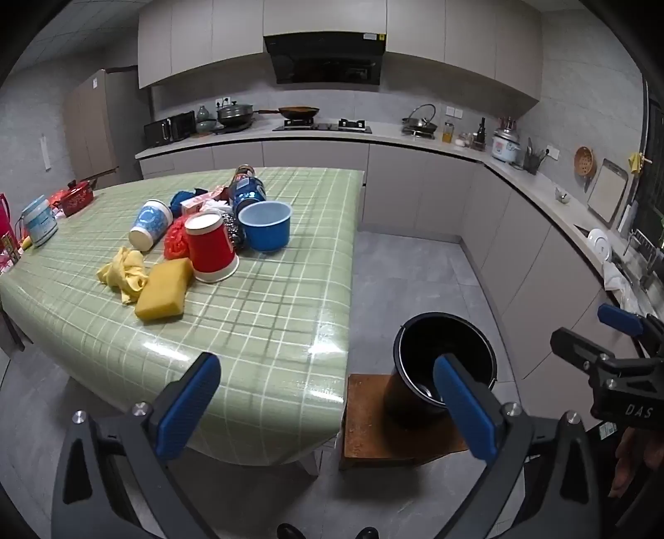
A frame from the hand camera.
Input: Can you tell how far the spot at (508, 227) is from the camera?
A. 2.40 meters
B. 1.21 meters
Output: B. 1.21 meters
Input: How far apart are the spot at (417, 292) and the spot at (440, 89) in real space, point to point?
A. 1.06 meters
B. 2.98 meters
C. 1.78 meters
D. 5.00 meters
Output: C. 1.78 meters
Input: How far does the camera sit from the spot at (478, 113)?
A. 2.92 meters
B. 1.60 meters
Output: B. 1.60 meters
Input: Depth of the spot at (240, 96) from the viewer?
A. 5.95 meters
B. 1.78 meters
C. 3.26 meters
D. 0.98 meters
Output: B. 1.78 meters
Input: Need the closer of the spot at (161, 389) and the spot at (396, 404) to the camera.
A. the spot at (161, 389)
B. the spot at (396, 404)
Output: A. the spot at (161, 389)
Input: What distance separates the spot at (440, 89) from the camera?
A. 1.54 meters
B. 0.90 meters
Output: A. 1.54 meters
